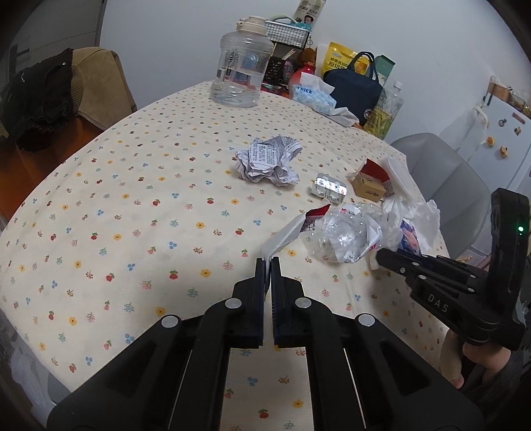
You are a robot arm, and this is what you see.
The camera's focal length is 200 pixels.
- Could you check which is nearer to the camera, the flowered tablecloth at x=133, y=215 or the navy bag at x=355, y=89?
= flowered tablecloth
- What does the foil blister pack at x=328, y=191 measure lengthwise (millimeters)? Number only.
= 44
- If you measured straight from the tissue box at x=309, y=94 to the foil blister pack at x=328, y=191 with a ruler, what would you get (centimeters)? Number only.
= 44.4
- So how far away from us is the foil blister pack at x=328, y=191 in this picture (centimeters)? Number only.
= 24.3
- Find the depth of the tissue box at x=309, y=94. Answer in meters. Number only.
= 0.533
